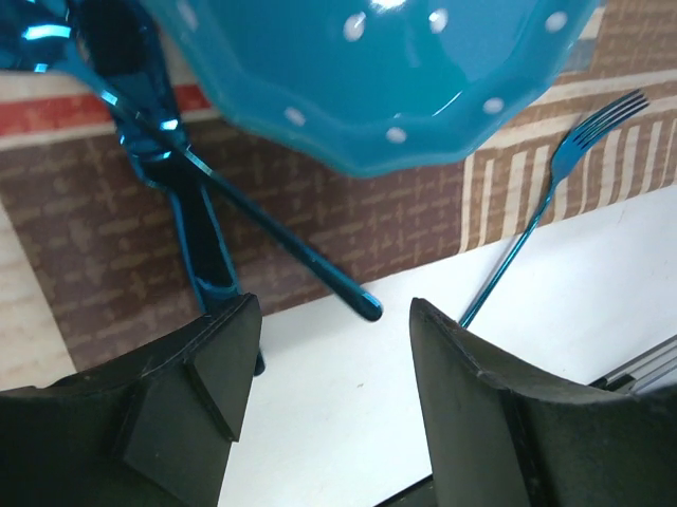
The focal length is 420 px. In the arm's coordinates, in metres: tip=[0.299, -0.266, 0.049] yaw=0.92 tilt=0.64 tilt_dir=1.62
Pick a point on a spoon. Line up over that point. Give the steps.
Spoon: at (38, 42)
Where the gripper would land: (290, 258)
Offset right in the image ≈ -0.066 m
Offset up in the image ≈ 0.084 m
Image right, in the arm's axes = (cos(yaw), sin(yaw)) = (cos(0.92), sin(0.92)) = (0.606, 0.796)
Image up, in the arm's axes = (-sin(yaw), cos(yaw)) = (-0.796, 0.606)
Move = offset right × image right + offset up × image up = -0.066 × (0.606, 0.796) + 0.084 × (-0.796, 0.606) = (-0.107, -0.002) m
New position = tip + move = (0.299, -0.266) + (-0.107, -0.002) = (0.192, -0.268) m
Distance to move = √((-0.107)² + (-0.002)²) = 0.107 m
Lined up already (within 0.02 m)? 0.107 ≥ 0.02, so no
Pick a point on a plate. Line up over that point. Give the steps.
Plate: at (374, 87)
Where the gripper would land: (290, 258)
Offset right in the image ≈ 0.035 m
Offset up in the image ≈ 0.068 m
Image right, in the arm's axes = (cos(yaw), sin(yaw)) = (cos(0.92), sin(0.92)) = (0.606, 0.796)
Image up, in the arm's axes = (-sin(yaw), cos(yaw)) = (-0.796, 0.606)
Move = offset right × image right + offset up × image up = 0.035 × (0.606, 0.796) + 0.068 × (-0.796, 0.606) = (-0.033, 0.069) m
New position = tip + move = (0.299, -0.266) + (-0.033, 0.069) = (0.266, -0.197) m
Distance to move = √((-0.033)² + 0.069²) = 0.076 m
Lined up already (within 0.02 m)? 0.076 ≥ 0.02, so no
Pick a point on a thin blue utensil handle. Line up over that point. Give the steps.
Thin blue utensil handle: at (469, 317)
Where the gripper would land: (290, 258)
Offset right in the image ≈ 0.119 m
Offset up in the image ≈ -0.075 m
Image right, in the arm's axes = (cos(yaw), sin(yaw)) = (cos(0.92), sin(0.92)) = (0.606, 0.796)
Image up, in the arm's axes = (-sin(yaw), cos(yaw)) = (-0.796, 0.606)
Move = offset right × image right + offset up × image up = 0.119 × (0.606, 0.796) + (-0.075) × (-0.796, 0.606) = (0.132, 0.049) m
New position = tip + move = (0.299, -0.266) + (0.132, 0.049) = (0.431, -0.217) m
Distance to move = √(0.132² + 0.049²) = 0.141 m
Lined up already (within 0.02 m)? 0.141 ≥ 0.02, so no
